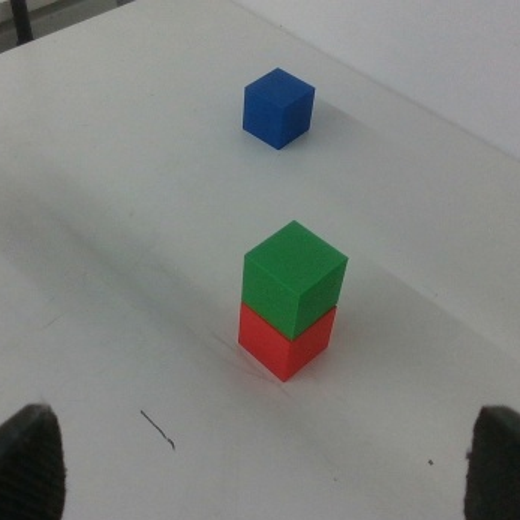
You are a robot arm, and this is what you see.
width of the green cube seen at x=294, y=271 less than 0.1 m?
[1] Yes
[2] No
1
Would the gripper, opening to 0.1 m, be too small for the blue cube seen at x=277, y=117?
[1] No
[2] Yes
1
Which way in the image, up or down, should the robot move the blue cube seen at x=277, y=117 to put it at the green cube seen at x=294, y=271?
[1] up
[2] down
2
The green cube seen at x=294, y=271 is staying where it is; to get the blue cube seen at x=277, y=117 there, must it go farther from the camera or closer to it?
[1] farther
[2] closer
2
